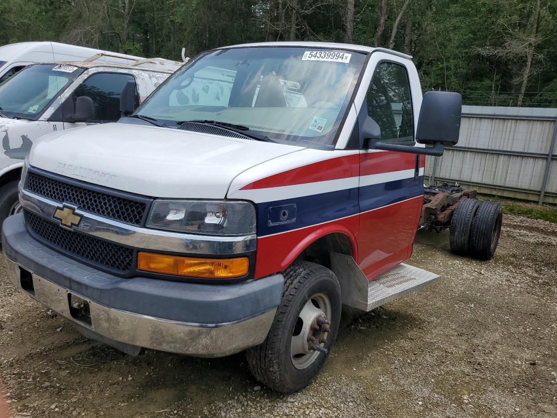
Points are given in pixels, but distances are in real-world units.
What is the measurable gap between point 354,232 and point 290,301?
821 millimetres

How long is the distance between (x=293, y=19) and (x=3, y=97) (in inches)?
662

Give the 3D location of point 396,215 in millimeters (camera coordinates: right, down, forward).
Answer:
(969, 52, 3862)

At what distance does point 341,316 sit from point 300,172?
2111 millimetres

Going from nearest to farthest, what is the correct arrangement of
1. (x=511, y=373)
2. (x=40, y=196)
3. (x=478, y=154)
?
1. (x=40, y=196)
2. (x=511, y=373)
3. (x=478, y=154)

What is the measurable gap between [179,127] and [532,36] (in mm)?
23499

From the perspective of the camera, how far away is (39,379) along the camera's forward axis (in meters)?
3.04

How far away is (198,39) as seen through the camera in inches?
1070

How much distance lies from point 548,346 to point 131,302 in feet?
12.2

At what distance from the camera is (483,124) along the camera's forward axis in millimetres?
11843

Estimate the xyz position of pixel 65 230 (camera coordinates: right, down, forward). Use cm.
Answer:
(-123, 13, 272)

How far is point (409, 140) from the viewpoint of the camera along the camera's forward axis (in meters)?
4.07

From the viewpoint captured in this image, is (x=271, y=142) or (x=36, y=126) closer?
(x=271, y=142)

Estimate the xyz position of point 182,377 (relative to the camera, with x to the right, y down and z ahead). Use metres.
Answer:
(-0.65, 1.13, 3.16)

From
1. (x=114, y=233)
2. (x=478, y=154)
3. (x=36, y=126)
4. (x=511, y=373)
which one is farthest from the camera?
(x=478, y=154)

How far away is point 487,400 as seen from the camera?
3259 millimetres

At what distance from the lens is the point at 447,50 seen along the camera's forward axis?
1127 inches

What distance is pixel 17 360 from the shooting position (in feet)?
10.7

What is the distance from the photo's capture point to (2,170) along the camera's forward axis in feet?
16.9

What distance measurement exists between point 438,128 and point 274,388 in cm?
192

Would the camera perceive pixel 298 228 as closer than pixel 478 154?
Yes

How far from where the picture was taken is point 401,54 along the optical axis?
3919 millimetres

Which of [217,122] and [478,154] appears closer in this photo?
[217,122]
